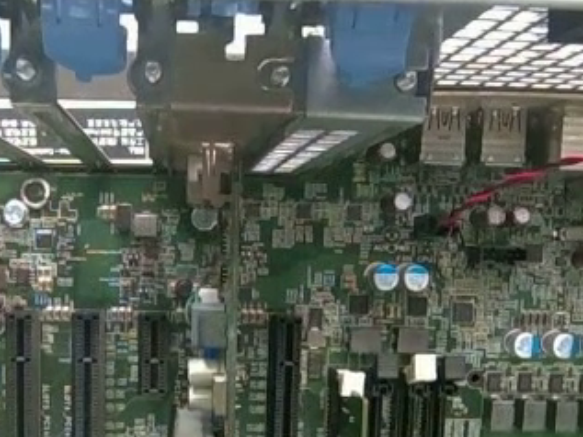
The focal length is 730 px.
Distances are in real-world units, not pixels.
range pixel (100, 11) to pixel (92, 142)	2.7 inches.
distance between pixel (21, 395) and pixel (388, 201)	5.1 inches.
pixel (100, 11) camera distance	4.1 inches.
pixel (436, 215) / pixel (274, 138) distance	4.0 inches.
pixel (21, 395) camera distance	8.4 inches.
estimated depth of pixel (274, 138)	5.7 inches.
distance from camera to pixel (479, 239)	9.4 inches.
farther from camera (pixel (436, 215) vs pixel (92, 142))	Pixel (436, 215).
